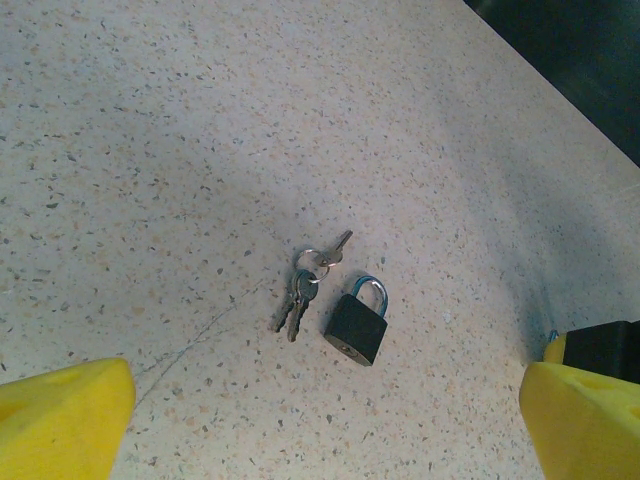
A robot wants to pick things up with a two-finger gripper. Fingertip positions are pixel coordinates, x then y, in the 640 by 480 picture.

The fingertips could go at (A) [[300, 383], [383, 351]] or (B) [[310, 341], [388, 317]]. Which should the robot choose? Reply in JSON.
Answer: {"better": "B", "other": "slips"}

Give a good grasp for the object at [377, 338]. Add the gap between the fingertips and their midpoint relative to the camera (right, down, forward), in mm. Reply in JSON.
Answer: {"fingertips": [[315, 304], [385, 355]], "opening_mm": 54, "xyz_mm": [18, 53, 225]}

